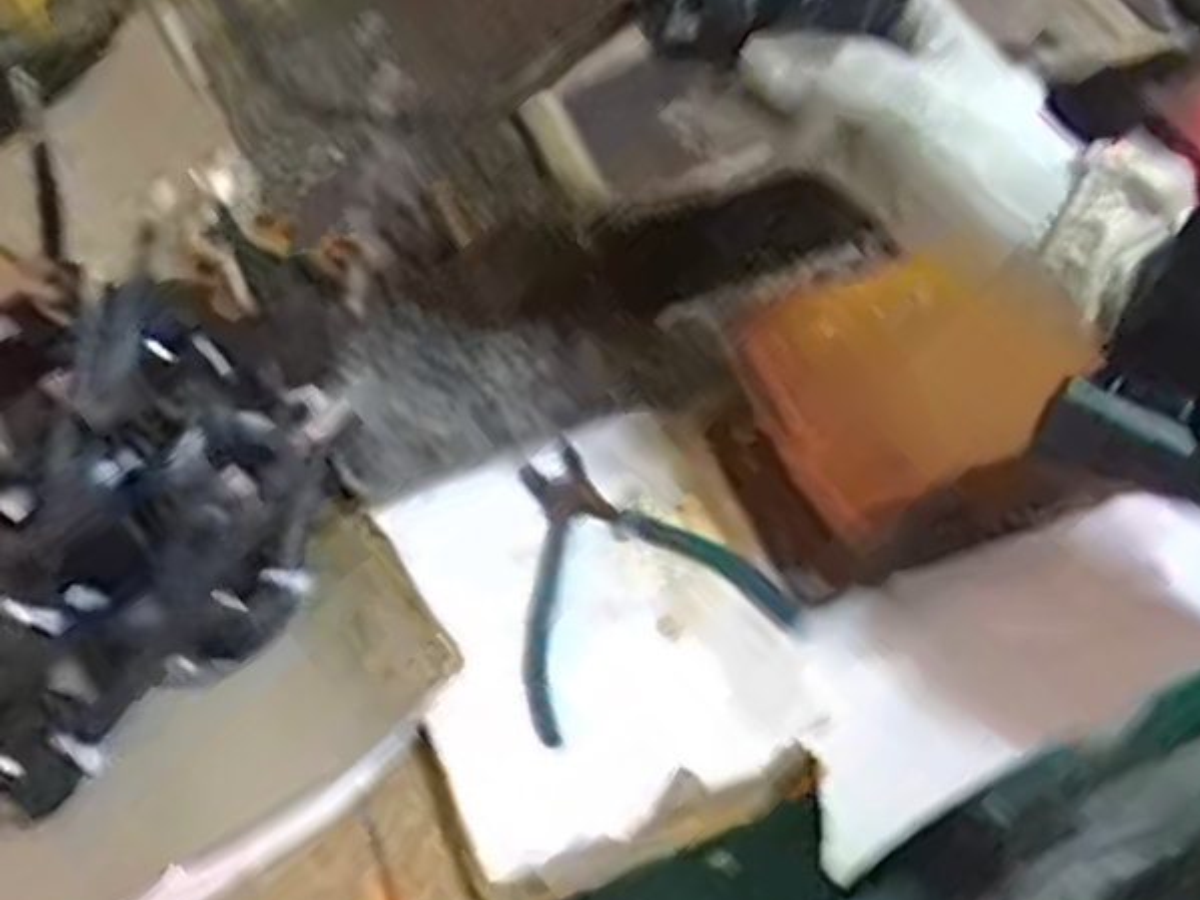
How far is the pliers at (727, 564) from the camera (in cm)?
62.4
